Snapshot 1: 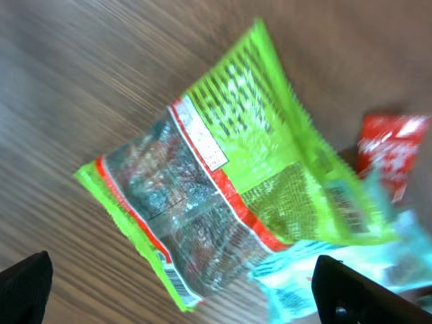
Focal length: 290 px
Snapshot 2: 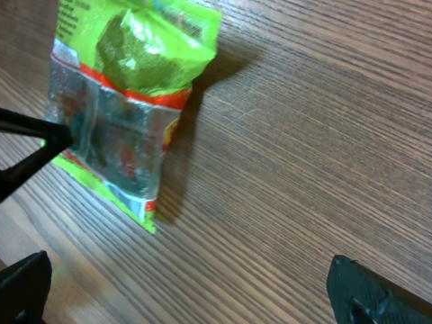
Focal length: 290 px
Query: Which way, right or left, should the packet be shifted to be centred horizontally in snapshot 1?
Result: Left
